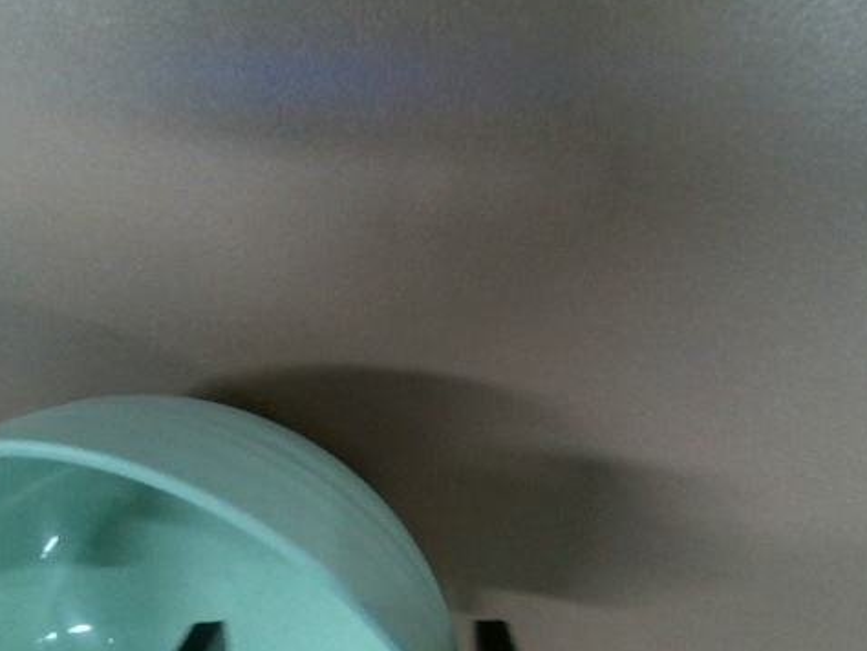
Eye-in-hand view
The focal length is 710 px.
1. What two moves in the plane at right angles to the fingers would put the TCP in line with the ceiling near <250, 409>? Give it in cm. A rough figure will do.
not in the image
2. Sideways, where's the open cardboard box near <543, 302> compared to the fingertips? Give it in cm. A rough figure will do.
open cardboard box not visible
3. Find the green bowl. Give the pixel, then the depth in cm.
<85, 591>, 20 centimetres
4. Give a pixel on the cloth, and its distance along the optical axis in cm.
not in view
